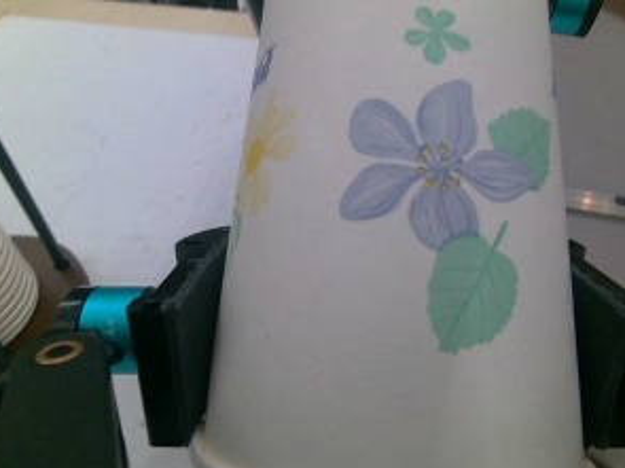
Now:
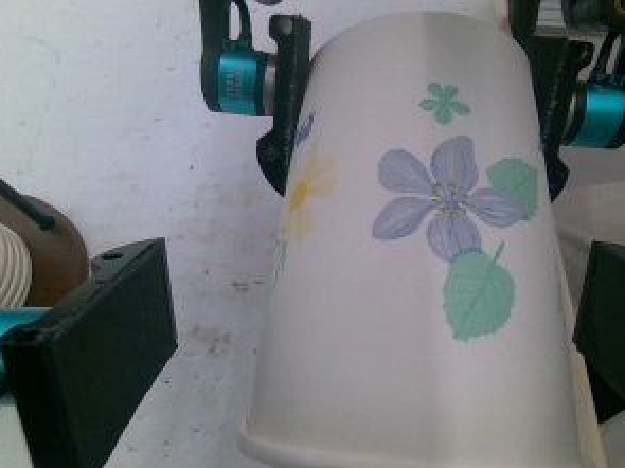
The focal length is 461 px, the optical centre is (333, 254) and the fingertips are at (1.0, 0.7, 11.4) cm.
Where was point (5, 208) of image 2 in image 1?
[34, 246]
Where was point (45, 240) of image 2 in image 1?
[55, 278]
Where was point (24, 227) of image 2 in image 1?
[41, 264]
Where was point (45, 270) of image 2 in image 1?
[47, 304]
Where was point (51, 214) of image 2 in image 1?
[68, 258]
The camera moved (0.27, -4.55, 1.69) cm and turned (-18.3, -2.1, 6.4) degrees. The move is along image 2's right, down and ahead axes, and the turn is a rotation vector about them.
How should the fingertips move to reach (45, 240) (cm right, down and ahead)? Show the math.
Match in image 1: (55, 278)
Lens distortion: small
Corrected for the turn = (55, 278) rotated by (18.3, 2.1, -6.4) degrees = (67, 160)
Disparity in y = 160 − 240 = -80 px
Pixels from centre = 160 − 254 = -94 px
Depth = (focal length × move down − pixels from centre × move ahead) ÷ disparity = (461 × (-4.55) − (-94) × 1.69) ÷ (-80) = (-2097.55 − (-158.86)) ÷ (-80) = -1938.69 ÷ (-80) = 24.2 cm
Right of the camera = (x − centre x) × depth ÷ focal length = (45 − 333) × 24.2 ÷ 461 = -15.1 cm
Down from the camera = (y − centre y) × depth ÷ focal length = (240 − 254) × 24.2 ÷ 461 = -0.7 cm
Offset = (right, down, depth) − fingertips = (-15.1, -0.7, 24.2) − (1.0, 0.7, 11.4) = (-16.1, -1.4, 12.8) cm
Between the fingers? no
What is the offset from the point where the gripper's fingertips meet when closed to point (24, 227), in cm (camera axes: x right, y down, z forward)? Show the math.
Match in image 1: (41, 264)
Lens distortion: small
Corrected for the turn = (41, 264) rotated by (18.3, 2.1, -6.4) degrees = (50, 147)
Disparity in y = 147 − 227 = -80 px
Pixels from centre = 147 − 254 = -107 px
Depth = (focal length × move down − pixels from centre × move ahead) ÷ disparity = (461 × (-4.55) − (-107) × 1.69) ÷ (-80) = (-2097.55 − (-180.83)) ÷ (-80) = -1916.72 ÷ (-80) = 24.0 cm
Right of the camera = (x − centre x) × depth ÷ focal length = (24 − 333) × 24.0 ÷ 461 = -16.1 cm
Down from the camera = (y − centre y) × depth ÷ focal length = (227 − 254) × 24.0 ÷ 461 = -1.4 cm
Offset = (right, down, depth) − fingertips = (-16.1, -1.4, 24.0) − (1.0, 0.7, 11.4) = (-17.1, -2.1, 12.6) cm
Between the fingers? no
